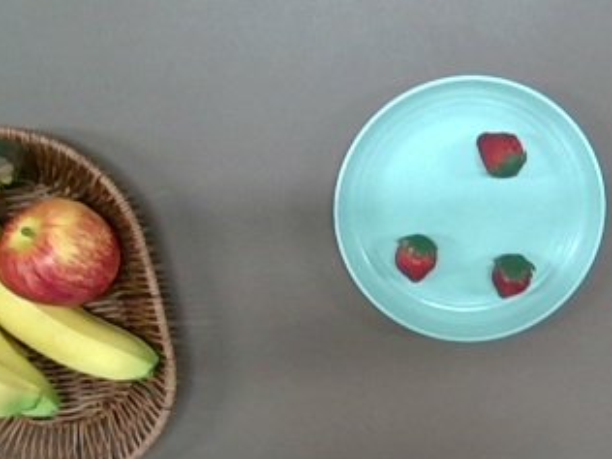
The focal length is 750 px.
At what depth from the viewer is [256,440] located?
62.6 centimetres

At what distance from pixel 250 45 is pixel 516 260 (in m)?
0.249

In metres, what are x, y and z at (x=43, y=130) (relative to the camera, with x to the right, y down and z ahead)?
(-0.188, -0.072, 0.587)

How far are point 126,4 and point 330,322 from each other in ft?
0.899

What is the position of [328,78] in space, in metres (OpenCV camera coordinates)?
(0.017, -0.109, 0.552)

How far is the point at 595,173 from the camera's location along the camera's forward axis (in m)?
0.520

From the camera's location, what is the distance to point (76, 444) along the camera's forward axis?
626 millimetres

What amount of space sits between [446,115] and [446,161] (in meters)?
0.034

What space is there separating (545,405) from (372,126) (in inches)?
10.55

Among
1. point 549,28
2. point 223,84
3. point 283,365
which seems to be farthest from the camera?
point 283,365

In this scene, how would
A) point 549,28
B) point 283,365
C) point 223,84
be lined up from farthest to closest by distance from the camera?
1. point 283,365
2. point 223,84
3. point 549,28

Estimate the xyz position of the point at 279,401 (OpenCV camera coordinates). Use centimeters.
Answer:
(-2.0, 14.0, 61.5)

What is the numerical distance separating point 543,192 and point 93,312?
1.160 ft

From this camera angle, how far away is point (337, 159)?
22.25 inches

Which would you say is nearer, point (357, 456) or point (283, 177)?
point (283, 177)

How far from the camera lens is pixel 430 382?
1.954ft

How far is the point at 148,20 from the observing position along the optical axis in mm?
560

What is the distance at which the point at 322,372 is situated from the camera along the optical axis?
1.985 feet

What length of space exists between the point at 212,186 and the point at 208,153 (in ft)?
0.081

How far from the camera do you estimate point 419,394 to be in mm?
600

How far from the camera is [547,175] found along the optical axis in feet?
1.774

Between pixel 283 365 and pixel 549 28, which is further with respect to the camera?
pixel 283 365

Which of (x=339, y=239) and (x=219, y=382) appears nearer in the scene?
(x=339, y=239)
